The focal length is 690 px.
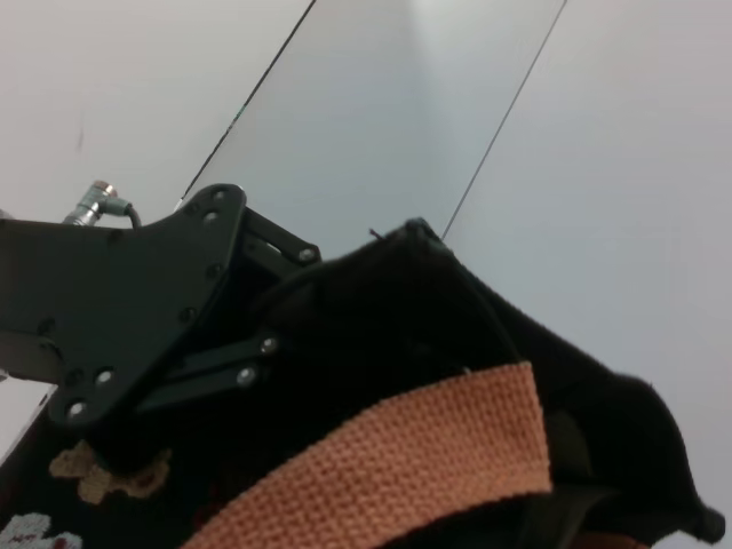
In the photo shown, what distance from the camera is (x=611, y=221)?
683 millimetres

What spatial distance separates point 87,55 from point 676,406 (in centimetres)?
70.1

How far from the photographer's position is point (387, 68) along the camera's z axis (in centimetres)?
91.7

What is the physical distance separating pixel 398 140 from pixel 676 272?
36.1 cm

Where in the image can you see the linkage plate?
(127, 302)

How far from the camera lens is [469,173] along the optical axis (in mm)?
778

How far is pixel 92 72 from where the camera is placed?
31.08 inches

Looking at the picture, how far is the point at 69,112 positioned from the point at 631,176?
1.997 feet

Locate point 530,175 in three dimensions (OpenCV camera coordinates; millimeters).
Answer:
(168, -108, 746)

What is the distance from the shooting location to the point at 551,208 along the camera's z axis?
0.716m

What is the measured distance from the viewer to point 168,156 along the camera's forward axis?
901mm

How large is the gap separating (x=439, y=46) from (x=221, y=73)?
0.970 ft

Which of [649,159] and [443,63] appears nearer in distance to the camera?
[649,159]

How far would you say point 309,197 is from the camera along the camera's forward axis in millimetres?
847

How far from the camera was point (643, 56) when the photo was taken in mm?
771

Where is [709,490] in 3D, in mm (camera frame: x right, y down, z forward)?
(256, 163, 533)

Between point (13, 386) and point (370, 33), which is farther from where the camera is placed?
point (370, 33)

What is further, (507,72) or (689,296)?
(507,72)
